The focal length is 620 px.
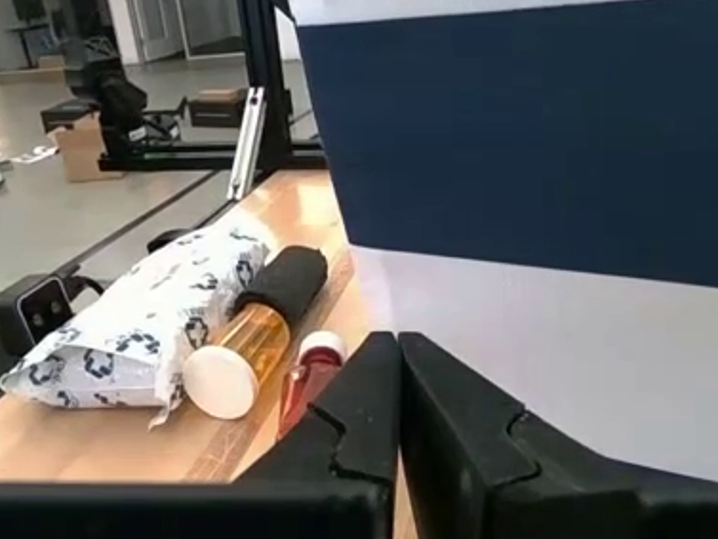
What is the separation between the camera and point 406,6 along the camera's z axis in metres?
0.108

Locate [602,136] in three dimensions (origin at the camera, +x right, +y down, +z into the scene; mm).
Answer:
(42, -23, 108)

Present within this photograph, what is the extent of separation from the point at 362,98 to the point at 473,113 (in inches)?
0.84

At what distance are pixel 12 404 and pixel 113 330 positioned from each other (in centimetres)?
9.8

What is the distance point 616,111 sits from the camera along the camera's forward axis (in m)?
0.106

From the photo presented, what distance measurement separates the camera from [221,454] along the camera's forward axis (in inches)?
13.20

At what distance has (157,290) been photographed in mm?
402

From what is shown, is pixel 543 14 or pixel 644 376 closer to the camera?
pixel 543 14

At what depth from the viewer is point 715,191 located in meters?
0.107

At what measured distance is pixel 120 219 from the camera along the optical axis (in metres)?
3.079

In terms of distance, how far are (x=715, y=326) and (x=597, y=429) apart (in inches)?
1.29

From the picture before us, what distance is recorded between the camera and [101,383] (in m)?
0.348

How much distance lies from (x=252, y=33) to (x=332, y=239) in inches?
11.87

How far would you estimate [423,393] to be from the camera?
0.082m

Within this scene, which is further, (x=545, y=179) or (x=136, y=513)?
(x=545, y=179)

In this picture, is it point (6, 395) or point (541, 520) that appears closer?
point (541, 520)

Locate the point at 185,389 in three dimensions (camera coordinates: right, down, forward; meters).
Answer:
(-0.107, 0.073, 0.376)

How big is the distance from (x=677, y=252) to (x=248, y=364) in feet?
0.907

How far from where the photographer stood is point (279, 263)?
466 millimetres

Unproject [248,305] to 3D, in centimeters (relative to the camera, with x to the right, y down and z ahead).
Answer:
(-7.5, 2.4, 41.6)

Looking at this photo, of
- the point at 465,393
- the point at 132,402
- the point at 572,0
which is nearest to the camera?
the point at 465,393

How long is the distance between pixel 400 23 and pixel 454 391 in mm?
67

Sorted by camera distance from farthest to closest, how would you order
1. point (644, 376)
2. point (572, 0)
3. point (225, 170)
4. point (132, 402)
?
point (225, 170) > point (132, 402) > point (644, 376) > point (572, 0)
